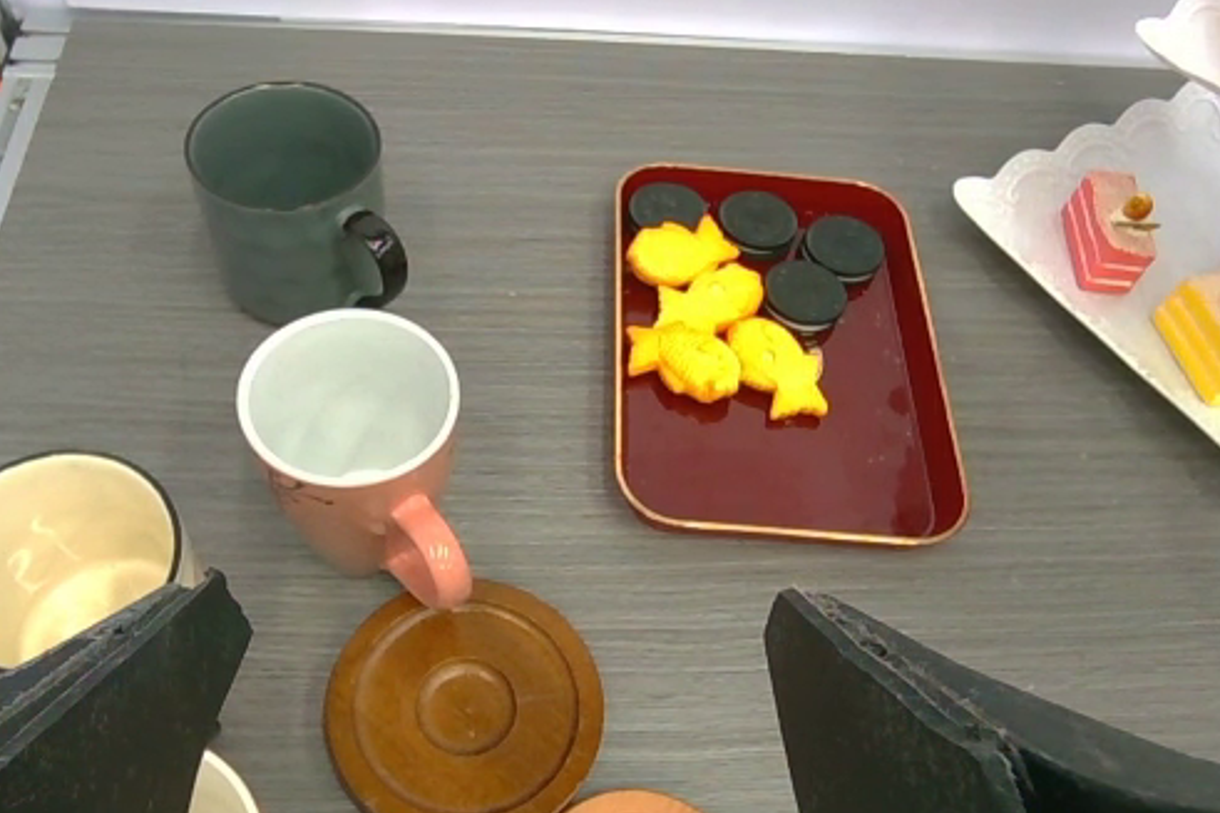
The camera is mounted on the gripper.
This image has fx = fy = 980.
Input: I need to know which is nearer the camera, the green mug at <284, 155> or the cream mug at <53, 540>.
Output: cream mug
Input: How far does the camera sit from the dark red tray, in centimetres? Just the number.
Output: 47.6
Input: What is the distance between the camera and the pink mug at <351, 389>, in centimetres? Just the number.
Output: 40.6
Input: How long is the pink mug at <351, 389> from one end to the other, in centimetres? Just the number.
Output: 10.9
